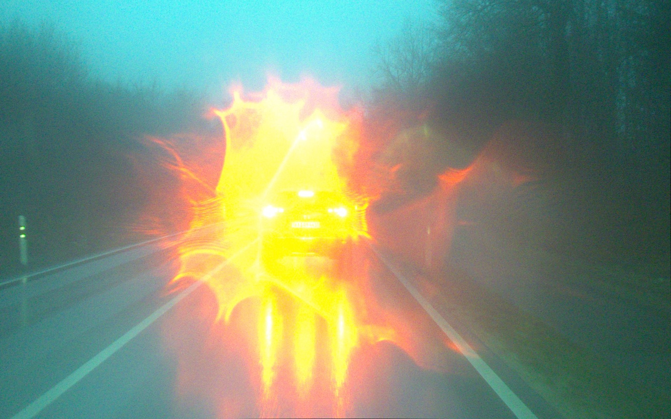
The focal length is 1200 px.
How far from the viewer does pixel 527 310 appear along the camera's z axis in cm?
1459

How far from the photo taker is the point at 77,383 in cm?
924

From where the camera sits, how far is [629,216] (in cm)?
3316

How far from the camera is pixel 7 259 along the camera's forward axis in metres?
24.1

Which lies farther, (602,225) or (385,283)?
(602,225)

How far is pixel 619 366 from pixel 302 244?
36.7 feet

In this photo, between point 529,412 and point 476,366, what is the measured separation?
97.6 inches

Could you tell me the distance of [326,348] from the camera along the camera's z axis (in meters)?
21.2

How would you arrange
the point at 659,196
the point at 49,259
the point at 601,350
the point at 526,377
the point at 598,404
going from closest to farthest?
the point at 598,404 → the point at 526,377 → the point at 601,350 → the point at 49,259 → the point at 659,196

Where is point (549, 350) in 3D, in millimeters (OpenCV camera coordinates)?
(2145, 1427, 11854)

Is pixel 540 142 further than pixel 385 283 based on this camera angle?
Yes

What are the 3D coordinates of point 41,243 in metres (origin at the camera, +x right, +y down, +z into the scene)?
(-5.94, 0.77, 24.35)

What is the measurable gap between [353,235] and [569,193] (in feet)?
72.1

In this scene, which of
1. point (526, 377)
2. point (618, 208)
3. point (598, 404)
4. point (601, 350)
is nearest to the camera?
point (598, 404)

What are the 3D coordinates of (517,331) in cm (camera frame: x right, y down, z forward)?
(203, 139, 1325)

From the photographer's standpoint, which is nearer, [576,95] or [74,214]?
[74,214]

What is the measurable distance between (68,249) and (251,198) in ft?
17.4

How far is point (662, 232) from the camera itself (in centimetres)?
3266

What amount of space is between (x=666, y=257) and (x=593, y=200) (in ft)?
23.2

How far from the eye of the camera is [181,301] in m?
15.6

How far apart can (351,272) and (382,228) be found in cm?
96

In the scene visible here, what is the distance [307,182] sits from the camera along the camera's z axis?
2129 centimetres

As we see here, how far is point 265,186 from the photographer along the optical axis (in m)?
21.2
